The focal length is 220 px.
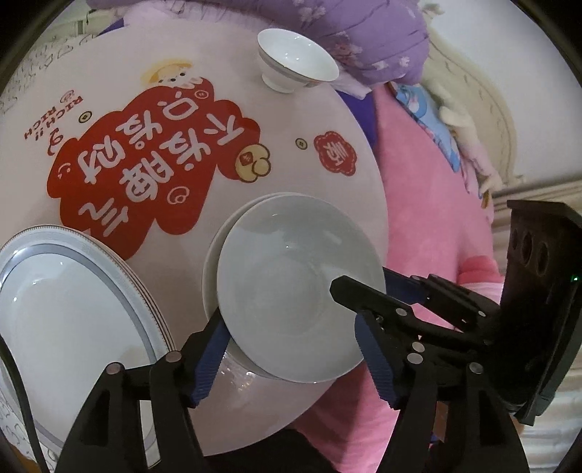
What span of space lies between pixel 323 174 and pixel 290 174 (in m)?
0.06

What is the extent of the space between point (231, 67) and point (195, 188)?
0.22 meters

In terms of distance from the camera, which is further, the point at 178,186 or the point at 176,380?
the point at 178,186

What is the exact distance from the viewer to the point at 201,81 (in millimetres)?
241

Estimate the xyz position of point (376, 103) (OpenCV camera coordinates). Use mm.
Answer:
(332, -570, 719)

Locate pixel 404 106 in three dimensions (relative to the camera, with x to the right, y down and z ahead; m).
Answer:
(0.515, -0.656, 0.810)

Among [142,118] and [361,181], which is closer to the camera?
[142,118]

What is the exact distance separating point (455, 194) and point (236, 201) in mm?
1255

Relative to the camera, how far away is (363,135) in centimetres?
38.4

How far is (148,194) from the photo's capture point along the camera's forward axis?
202 millimetres

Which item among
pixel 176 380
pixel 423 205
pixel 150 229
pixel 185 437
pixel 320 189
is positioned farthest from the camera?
pixel 423 205

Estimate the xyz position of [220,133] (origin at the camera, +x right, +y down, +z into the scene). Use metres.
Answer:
(-0.084, -0.144, 0.249)

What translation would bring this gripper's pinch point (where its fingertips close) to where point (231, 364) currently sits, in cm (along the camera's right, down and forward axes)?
(-5.6, 7.3, 7.3)

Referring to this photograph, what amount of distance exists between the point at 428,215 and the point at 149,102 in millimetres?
902

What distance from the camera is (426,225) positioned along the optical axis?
758 mm

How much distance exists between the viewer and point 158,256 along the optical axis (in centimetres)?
19.9

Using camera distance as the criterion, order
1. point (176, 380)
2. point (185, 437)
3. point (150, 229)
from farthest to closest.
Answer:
point (150, 229)
point (176, 380)
point (185, 437)

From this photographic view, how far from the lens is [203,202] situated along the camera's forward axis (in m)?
0.23

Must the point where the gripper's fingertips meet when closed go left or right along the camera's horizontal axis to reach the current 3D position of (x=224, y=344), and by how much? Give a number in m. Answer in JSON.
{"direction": "left", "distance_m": 0.030}

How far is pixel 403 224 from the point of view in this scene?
0.66 metres

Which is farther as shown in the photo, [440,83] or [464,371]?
[440,83]

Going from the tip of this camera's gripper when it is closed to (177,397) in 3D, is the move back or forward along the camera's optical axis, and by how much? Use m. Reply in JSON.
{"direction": "back", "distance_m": 0.076}

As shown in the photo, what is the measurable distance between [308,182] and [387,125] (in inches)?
26.19

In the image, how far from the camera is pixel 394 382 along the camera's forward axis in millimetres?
64

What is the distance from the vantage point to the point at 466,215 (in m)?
1.08

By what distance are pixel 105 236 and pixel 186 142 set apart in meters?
0.14

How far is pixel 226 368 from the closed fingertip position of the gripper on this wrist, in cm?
12.0
